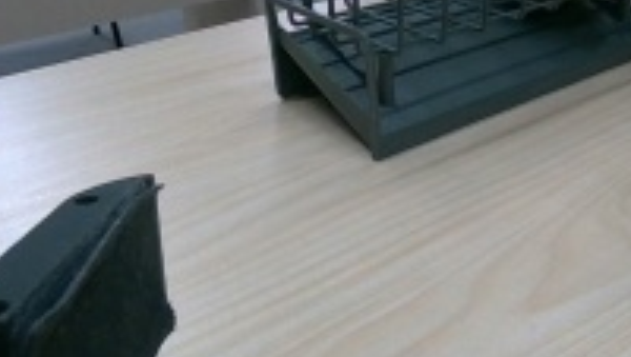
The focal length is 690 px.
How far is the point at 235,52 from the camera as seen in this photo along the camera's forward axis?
0.47 meters

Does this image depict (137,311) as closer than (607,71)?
Yes

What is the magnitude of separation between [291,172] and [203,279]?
0.08 metres

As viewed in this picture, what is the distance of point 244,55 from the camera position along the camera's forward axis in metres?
0.46

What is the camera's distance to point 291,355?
21.8 cm

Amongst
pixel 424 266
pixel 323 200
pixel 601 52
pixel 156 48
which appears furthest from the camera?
pixel 156 48

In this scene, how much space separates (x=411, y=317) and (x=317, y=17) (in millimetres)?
161

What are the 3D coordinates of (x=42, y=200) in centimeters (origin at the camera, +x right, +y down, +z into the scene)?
(-12.0, 1.0, 31.2)

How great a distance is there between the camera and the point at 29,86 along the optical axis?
1.423 ft

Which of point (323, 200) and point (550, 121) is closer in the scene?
point (323, 200)

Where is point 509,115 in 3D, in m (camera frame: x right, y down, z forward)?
(0.103, -0.033, 0.354)

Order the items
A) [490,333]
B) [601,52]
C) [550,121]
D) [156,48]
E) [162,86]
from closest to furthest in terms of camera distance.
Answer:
[490,333], [550,121], [601,52], [162,86], [156,48]

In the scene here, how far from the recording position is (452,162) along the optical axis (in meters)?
0.31

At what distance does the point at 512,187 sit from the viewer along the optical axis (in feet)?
0.96

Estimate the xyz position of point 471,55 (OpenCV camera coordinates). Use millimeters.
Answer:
(86, -67, 366)

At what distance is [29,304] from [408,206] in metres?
0.23

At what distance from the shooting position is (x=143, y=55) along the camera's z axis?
47.3 centimetres

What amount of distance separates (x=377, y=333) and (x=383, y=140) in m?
0.12

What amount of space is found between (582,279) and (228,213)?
0.14 metres

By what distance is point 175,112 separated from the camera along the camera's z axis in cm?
38.6

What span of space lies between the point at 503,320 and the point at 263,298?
83 mm

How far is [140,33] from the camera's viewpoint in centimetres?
239.7

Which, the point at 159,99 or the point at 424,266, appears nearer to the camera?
the point at 424,266
